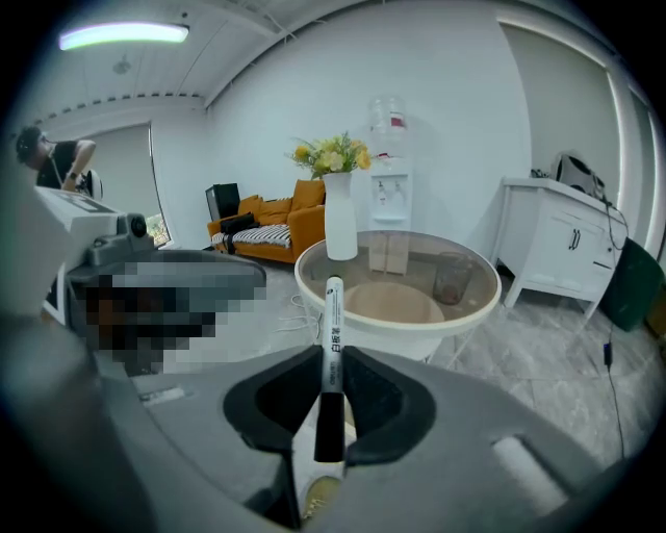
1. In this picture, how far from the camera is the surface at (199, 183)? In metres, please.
2.0 m
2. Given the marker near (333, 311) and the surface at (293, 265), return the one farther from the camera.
the surface at (293, 265)
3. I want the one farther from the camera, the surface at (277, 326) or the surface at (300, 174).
the surface at (300, 174)
